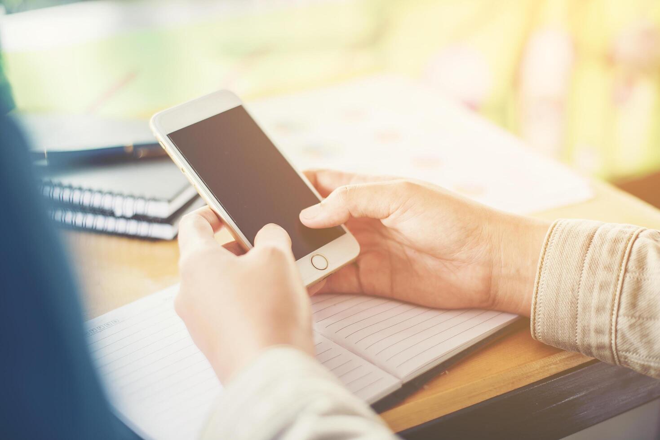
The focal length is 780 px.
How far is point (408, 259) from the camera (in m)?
0.47
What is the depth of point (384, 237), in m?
0.49
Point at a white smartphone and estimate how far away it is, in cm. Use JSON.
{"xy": [250, 179], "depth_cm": 46.5}
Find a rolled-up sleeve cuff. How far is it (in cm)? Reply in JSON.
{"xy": [581, 286], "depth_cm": 41.5}
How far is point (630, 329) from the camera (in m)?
0.40
